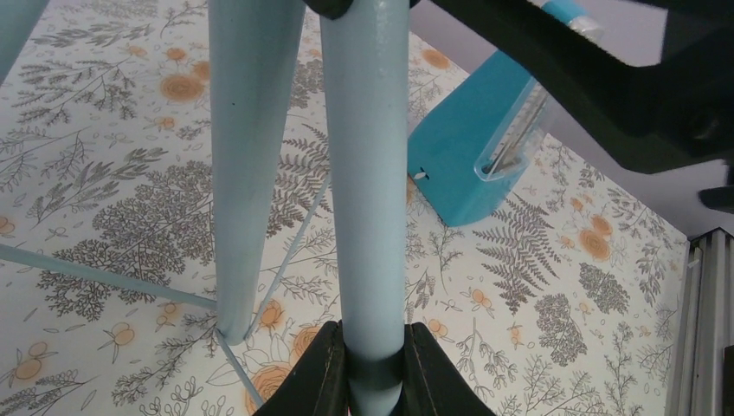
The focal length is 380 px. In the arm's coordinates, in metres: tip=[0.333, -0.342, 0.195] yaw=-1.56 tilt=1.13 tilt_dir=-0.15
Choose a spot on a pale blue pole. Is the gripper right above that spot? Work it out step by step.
Pale blue pole: at (365, 36)
Going straight down, the gripper lands at: (375, 342)
Offset right in the picture ≈ -0.023 m
Offset up in the picture ≈ 0.019 m
Picture right, in the arm's axes = (cos(yaw), sin(yaw)) = (cos(-1.56), sin(-1.56)) = (0.011, -1.000)
Picture up, in the arm's axes = (-sin(yaw), cos(yaw)) = (1.000, 0.011)
Move = offset right × picture right + offset up × picture up = -0.023 × (0.011, -1.000) + 0.019 × (1.000, 0.011) = (0.019, 0.023) m
New position = tip + move = (0.333, -0.342) + (0.019, 0.023) = (0.352, -0.319) m
Length of the move = √(0.019² + 0.023²) = 0.030 m
Lined up (within 0.02 m)? 0.030 ≥ 0.02, so no
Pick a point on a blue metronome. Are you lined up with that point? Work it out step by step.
Blue metronome: at (475, 140)
Going straight down, the gripper lands at: (375, 342)
Offset right in the picture ≈ 0.126 m
Offset up in the picture ≈ 0.220 m
Picture right, in the arm's axes = (cos(yaw), sin(yaw)) = (cos(-1.56), sin(-1.56)) = (0.011, -1.000)
Picture up, in the arm's axes = (-sin(yaw), cos(yaw)) = (1.000, 0.011)
Move = offset right × picture right + offset up × picture up = 0.126 × (0.011, -1.000) + 0.220 × (1.000, 0.011) = (0.221, -0.124) m
New position = tip + move = (0.333, -0.342) + (0.221, -0.124) = (0.554, -0.466) m
Length of the move = √(0.221² + (-0.124)²) = 0.253 m
Lined up (within 0.02 m)? 0.253 ≥ 0.02, so no
